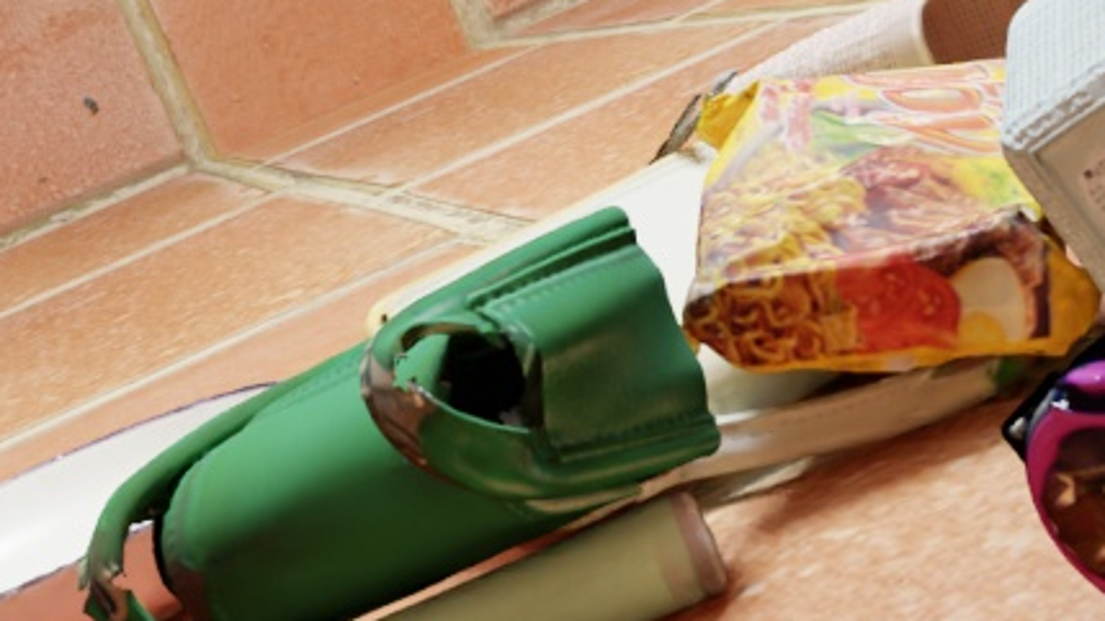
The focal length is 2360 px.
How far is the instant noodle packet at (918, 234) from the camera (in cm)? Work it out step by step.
Endpoints: (682, 308), (1101, 308)
Physical span ≈ 11.5 cm
Span in the image = 1101 - 682 = 419 px
Depth = focal length · physical span / span in the image = 2360 · 11.5 / 419 = 64.8 cm
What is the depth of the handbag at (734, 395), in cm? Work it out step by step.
Endpoints: (368, 323), (1023, 370)
Physical span ≈ 18.9 cm
Span in the image = √((1023 - 368)² + (370 - 323)²) = 657 px
Depth = focal length · physical span / span in the image = 2360 · 18.9 / 657 = 67.9 cm
